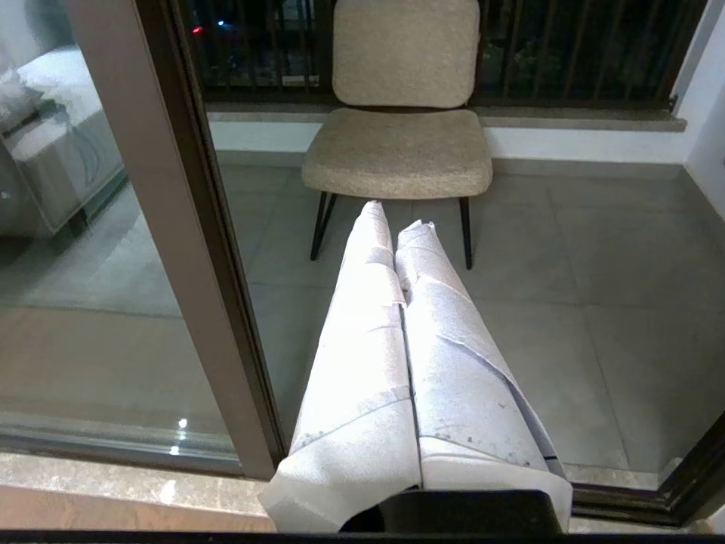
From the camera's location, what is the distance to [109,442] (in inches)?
44.24

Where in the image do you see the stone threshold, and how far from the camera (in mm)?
(56,484), 1120 mm

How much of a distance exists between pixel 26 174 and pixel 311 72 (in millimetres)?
1668

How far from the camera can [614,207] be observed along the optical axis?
195.0 centimetres

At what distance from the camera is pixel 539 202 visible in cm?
200.4

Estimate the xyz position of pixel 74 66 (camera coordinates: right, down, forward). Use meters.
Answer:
(-0.306, -0.219, 0.508)

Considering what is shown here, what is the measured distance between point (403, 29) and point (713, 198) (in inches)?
51.30

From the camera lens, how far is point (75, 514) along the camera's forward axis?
42.32 inches

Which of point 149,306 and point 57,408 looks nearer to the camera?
point 149,306

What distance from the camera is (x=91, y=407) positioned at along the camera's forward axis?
1.058 meters

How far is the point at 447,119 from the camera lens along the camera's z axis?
178.7 cm

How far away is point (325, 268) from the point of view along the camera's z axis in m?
1.766

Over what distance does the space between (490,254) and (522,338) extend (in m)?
0.401

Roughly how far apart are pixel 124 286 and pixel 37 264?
0.149 m

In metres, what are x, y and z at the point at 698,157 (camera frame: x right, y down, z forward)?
(1.324, -0.451, 1.948)

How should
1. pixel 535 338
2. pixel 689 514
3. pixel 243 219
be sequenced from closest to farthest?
pixel 689 514 < pixel 535 338 < pixel 243 219

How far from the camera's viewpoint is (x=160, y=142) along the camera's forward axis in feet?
1.806

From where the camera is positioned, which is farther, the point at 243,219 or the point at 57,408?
the point at 243,219
